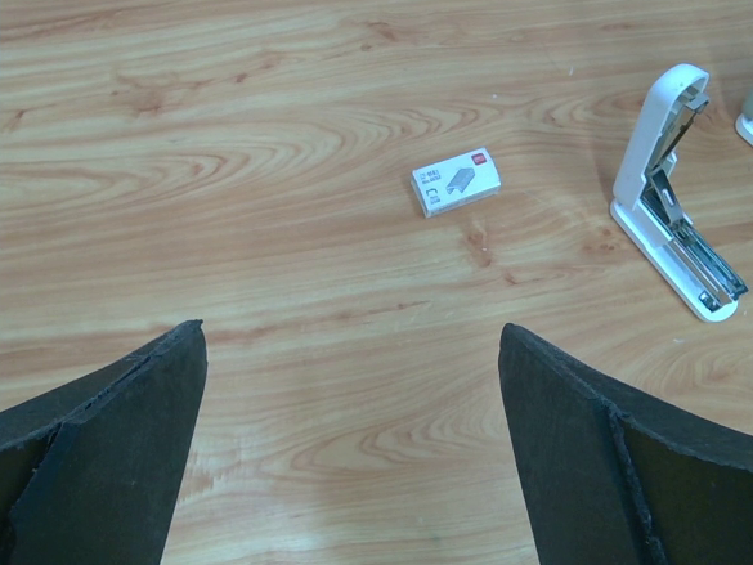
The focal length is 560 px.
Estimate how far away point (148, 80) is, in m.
0.406
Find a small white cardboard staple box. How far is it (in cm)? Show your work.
Pixel: (457, 180)
Endpoints: (417, 194), (495, 168)
Size in the image = √((495 − 417)² + (194 − 168)²) = 82 px
Physical size ≈ 5.6 cm
Depth = focal length × physical size ÷ size in the image = 560 × 5.6 ÷ 82 = 38.2 cm
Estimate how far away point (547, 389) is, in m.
0.112
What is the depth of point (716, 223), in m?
0.390
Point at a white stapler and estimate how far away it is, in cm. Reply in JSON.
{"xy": [648, 213], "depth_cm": 36.0}
